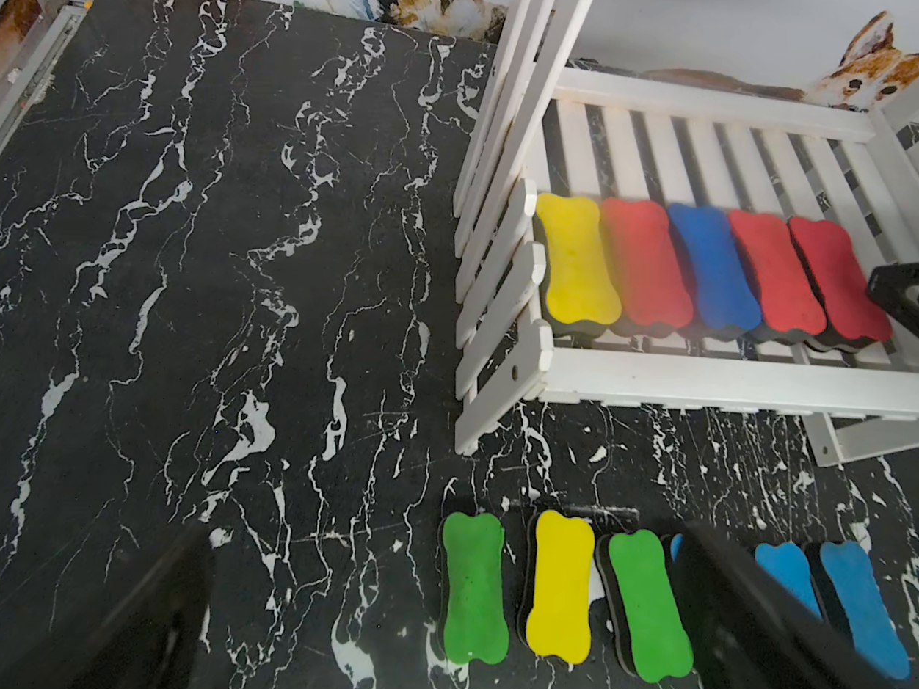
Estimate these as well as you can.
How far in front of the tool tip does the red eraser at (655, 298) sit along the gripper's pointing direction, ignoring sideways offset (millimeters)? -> ~147 millimeters
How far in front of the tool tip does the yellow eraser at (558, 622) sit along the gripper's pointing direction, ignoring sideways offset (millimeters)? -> ~108 millimeters
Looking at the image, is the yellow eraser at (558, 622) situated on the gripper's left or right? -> right
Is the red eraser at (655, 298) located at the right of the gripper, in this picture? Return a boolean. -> true
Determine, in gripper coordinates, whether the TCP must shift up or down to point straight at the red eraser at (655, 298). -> down
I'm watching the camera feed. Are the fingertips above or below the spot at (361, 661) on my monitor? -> above
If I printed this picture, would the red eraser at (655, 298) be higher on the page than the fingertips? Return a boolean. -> true
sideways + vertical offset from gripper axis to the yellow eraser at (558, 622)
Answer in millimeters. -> 65 millimeters right / 214 millimeters down
